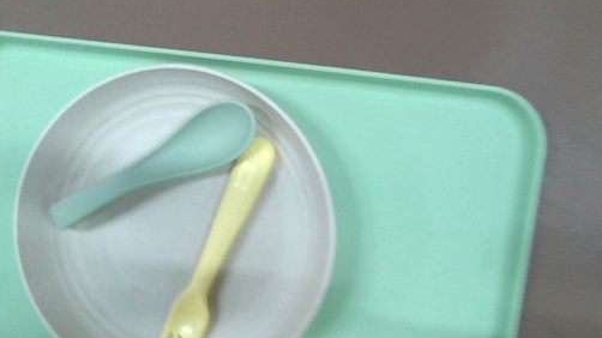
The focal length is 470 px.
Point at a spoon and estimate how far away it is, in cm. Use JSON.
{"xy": [218, 131], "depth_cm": 28.4}
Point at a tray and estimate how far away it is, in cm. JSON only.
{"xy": [432, 163], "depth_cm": 28.8}
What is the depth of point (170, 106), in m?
0.29
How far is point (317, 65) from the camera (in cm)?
29.5
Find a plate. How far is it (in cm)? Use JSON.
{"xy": [103, 279], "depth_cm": 30.7}
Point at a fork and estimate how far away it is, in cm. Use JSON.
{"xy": [186, 325], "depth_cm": 29.7}
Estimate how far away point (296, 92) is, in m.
0.29
